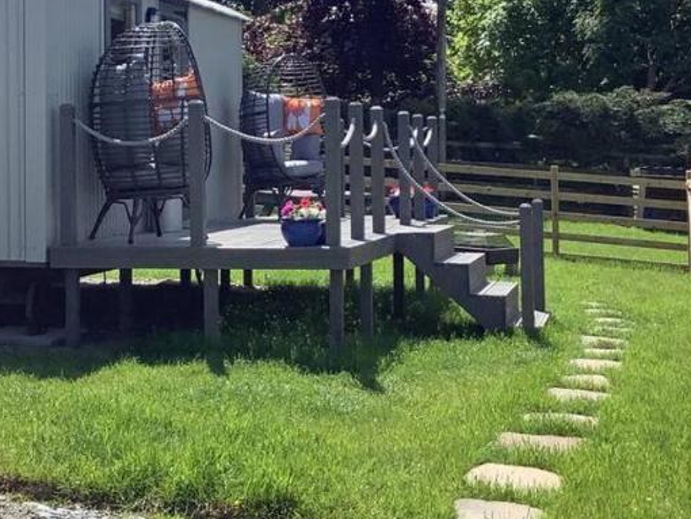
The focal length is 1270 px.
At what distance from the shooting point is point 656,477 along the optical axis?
5116 mm

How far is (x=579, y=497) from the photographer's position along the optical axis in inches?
189

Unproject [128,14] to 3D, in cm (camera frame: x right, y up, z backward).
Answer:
(-165, 187, -950)

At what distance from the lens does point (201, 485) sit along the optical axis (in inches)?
186

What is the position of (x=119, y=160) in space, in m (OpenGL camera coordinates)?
(-1.52, 0.67, -8.48)

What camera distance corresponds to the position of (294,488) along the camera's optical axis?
467 centimetres

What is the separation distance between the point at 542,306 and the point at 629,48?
1591 cm

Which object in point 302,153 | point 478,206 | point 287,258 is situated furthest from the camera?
point 302,153

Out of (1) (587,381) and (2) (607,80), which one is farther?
(2) (607,80)

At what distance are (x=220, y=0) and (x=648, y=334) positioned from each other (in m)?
21.4

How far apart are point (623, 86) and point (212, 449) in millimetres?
20737

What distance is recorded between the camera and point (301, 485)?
4.70 m

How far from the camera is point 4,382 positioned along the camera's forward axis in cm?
658

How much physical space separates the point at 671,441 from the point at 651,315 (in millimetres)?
4914

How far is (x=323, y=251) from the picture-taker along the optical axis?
8062 mm

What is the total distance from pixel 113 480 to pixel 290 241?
11.7ft

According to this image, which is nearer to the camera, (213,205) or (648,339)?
(648,339)

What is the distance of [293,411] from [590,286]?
706cm

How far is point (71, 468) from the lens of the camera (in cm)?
493

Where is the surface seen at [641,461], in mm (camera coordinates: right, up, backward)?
(1175, -805, -5351)

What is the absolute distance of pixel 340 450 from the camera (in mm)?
5286

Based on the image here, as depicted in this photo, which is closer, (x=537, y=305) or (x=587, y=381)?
(x=587, y=381)

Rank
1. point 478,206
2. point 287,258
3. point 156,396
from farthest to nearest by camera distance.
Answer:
point 478,206 > point 287,258 > point 156,396
